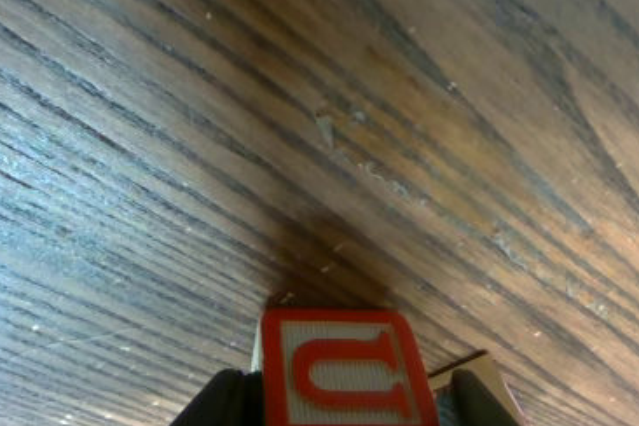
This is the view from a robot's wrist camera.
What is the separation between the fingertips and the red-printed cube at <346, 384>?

5 millimetres

